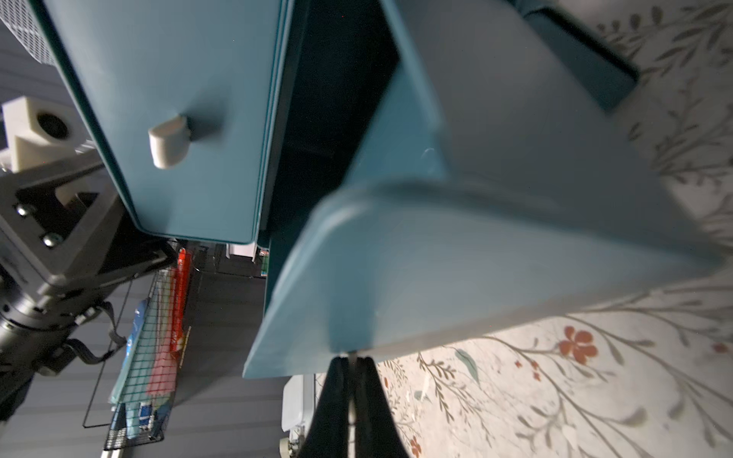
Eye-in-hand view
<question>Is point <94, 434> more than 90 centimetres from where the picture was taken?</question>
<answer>Nope</answer>
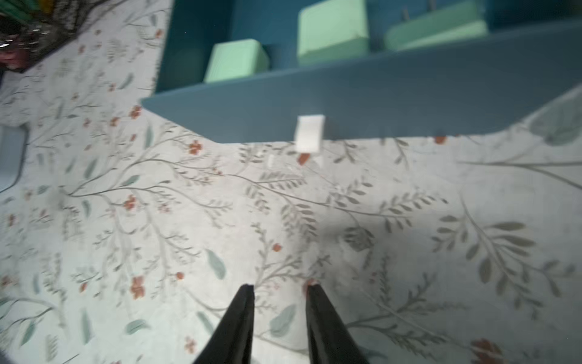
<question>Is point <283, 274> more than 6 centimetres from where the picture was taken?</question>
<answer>Yep</answer>
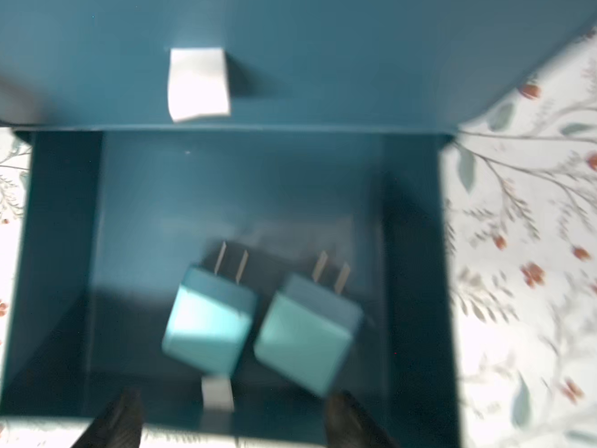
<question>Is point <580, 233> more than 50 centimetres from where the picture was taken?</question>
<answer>Nope</answer>
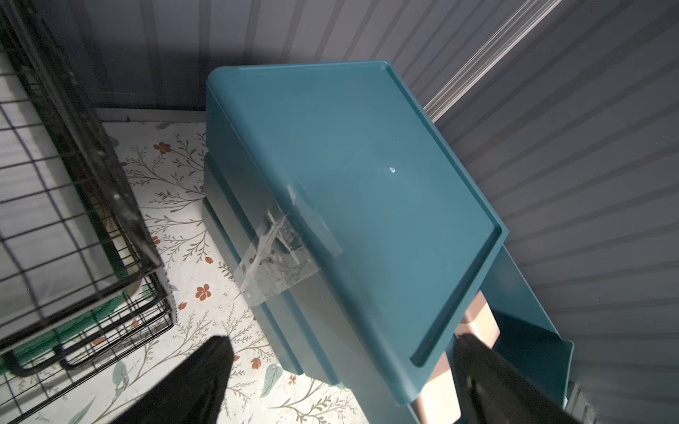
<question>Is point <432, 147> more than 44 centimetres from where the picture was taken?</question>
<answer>Nope</answer>
